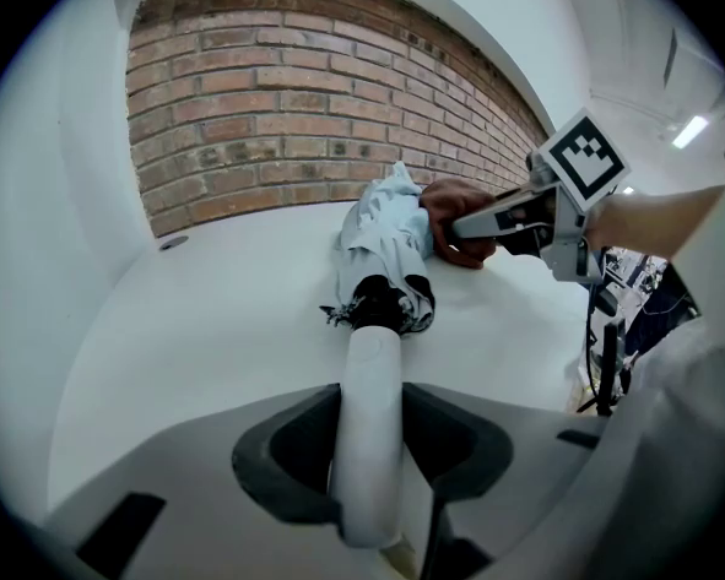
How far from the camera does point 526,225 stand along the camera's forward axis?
14.4 cm

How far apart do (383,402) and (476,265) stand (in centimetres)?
23.4

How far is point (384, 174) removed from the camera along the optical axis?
551 mm

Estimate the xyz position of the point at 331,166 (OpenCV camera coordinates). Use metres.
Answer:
(-0.088, -0.346, 0.462)

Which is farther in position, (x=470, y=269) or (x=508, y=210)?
(x=470, y=269)

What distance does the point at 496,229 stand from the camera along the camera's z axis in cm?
16.5

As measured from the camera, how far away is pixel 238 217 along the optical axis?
16.03 inches

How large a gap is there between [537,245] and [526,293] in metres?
0.070

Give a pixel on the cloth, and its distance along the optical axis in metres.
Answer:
(388, 227), 0.149 metres

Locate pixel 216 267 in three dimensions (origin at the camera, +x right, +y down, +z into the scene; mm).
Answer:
(-205, -31, 224)

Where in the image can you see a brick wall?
[310,109]

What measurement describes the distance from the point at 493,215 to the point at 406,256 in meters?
0.121

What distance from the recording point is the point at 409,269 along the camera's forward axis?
0.390 ft

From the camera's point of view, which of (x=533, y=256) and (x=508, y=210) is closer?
(x=508, y=210)

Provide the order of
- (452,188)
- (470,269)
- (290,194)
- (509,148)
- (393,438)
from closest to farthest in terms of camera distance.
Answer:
(393,438), (452,188), (470,269), (290,194), (509,148)

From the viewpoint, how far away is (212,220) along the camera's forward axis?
0.388 m

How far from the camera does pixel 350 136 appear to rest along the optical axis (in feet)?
1.423

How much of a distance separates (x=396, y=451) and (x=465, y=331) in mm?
121

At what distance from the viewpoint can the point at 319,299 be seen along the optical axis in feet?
0.604
